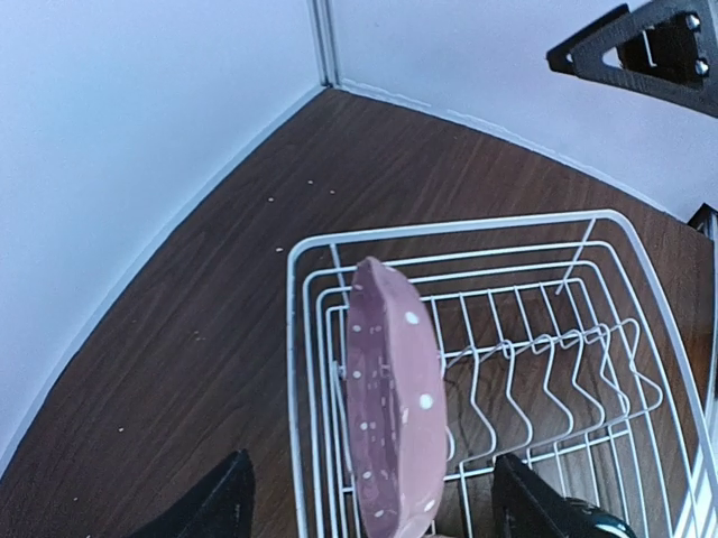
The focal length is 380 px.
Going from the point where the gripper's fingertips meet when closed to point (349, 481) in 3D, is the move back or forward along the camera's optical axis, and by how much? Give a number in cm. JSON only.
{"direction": "forward", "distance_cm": 20.9}

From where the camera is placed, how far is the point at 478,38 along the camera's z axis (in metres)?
0.47

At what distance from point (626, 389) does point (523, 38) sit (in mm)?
472

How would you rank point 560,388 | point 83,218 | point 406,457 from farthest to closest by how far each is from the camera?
point 83,218 → point 560,388 → point 406,457

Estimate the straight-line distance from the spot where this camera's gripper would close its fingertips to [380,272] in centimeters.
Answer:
11.7

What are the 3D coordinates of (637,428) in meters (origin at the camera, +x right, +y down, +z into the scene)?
(0.278, 0.153, 0.302)

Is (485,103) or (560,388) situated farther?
(485,103)

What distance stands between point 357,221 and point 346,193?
1.98 inches

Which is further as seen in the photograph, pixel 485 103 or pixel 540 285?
pixel 485 103

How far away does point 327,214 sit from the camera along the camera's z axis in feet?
1.51

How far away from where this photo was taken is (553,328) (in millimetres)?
364

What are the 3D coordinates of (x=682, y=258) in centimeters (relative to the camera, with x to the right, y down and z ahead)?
(43.5, -3.1, 39.8)

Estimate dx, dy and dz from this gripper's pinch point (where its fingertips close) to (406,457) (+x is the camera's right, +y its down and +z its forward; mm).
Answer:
(15, 24, 59)

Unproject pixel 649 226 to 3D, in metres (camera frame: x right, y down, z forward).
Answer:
(0.394, -0.076, 0.427)

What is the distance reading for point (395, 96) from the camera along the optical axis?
0.63 meters

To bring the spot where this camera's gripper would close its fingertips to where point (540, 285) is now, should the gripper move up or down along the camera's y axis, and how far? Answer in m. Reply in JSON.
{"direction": "up", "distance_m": 0.048}

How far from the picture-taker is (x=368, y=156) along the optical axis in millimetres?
512

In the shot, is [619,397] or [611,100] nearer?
[619,397]

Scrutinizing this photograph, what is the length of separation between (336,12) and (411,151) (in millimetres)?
308

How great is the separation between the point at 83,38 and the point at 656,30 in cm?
47.9

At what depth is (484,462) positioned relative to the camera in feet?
0.99

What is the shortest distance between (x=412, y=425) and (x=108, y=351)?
0.41m

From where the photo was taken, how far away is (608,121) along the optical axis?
451 mm

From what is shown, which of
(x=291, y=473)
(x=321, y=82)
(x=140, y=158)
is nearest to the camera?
(x=291, y=473)

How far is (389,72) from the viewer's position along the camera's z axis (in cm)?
60.1

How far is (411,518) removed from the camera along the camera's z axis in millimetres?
152

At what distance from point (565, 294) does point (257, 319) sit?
34.1 cm
